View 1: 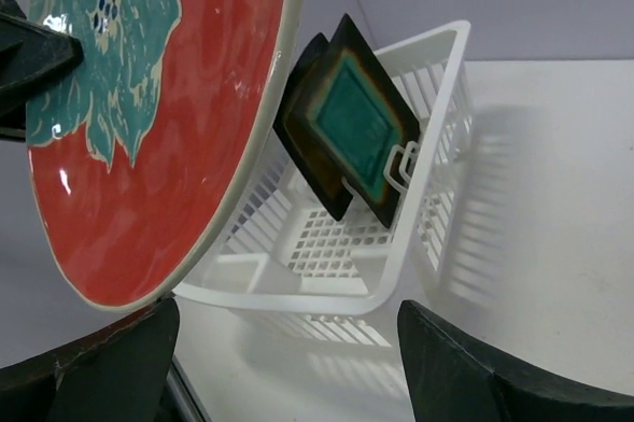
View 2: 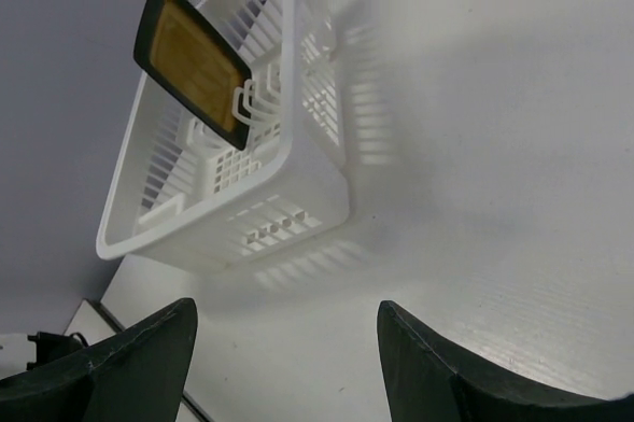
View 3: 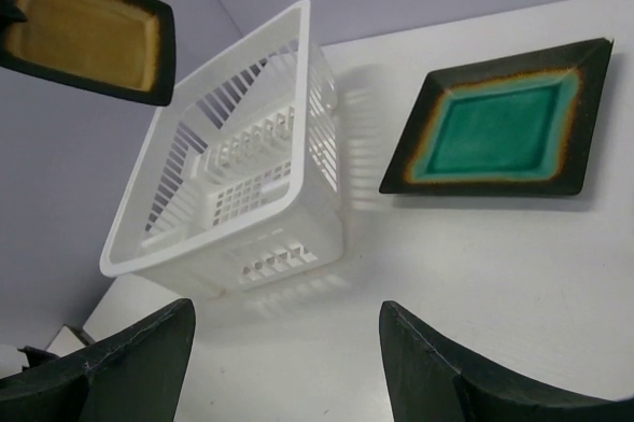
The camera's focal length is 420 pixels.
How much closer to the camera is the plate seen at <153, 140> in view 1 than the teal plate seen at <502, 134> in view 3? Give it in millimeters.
300 millimeters
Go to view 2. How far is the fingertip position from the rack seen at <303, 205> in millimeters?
272 millimeters
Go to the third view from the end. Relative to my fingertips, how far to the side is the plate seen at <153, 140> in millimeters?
Left: 52 millimeters
